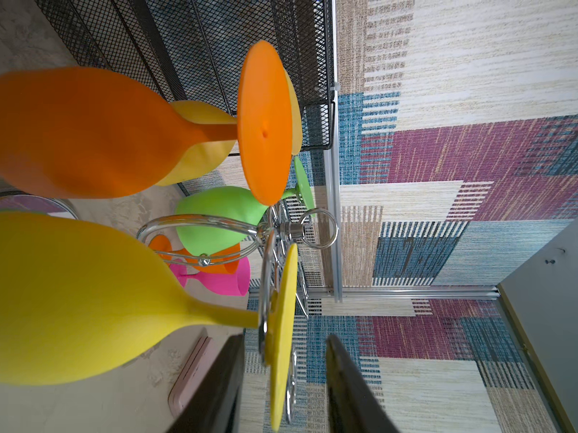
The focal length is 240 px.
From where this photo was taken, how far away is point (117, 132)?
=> 14.3 centimeters
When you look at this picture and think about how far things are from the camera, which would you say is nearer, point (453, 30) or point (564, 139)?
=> Point (453, 30)
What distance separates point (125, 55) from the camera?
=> 36.2 centimeters
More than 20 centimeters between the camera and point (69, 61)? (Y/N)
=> Y
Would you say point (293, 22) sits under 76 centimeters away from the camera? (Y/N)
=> Y
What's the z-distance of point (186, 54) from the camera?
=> 37.3 centimeters
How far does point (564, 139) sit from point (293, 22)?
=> 52.8 centimeters
